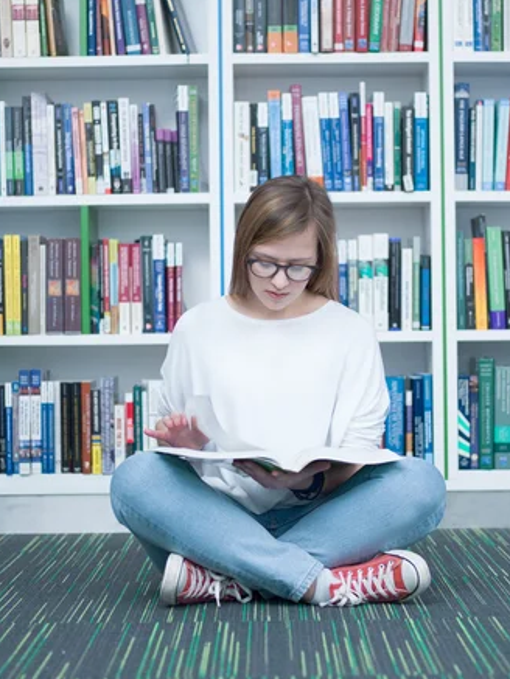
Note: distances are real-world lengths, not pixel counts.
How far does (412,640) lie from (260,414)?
0.57 m

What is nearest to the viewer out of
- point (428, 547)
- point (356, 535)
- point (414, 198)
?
point (356, 535)

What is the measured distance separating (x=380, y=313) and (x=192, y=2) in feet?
3.53

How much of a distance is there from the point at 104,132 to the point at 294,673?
1.95m

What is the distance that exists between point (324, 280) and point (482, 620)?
74 cm

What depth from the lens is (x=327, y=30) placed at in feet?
10.1

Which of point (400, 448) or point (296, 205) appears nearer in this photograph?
point (296, 205)

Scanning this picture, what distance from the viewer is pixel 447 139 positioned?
3.07 meters

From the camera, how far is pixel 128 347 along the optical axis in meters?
3.35

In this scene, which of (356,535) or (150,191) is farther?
(150,191)

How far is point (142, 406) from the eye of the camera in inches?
123

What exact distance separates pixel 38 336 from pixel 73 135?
0.55 meters

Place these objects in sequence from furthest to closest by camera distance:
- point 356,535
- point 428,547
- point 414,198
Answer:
point 414,198 → point 428,547 → point 356,535

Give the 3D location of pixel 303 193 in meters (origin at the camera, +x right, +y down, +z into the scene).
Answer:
(0.09, -0.27, 2.13)

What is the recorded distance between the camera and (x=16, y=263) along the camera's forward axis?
3124 millimetres

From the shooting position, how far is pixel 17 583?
7.25 ft

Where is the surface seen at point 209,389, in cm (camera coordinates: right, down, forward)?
(-9, 9, 214)

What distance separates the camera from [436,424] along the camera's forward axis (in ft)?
10.1

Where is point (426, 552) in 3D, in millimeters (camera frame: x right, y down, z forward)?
(378, 468, 2517)

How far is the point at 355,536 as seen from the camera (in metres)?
1.99

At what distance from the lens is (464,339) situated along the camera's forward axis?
3074 mm

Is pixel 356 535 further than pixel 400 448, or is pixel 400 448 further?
pixel 400 448

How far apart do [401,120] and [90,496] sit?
1.33 m
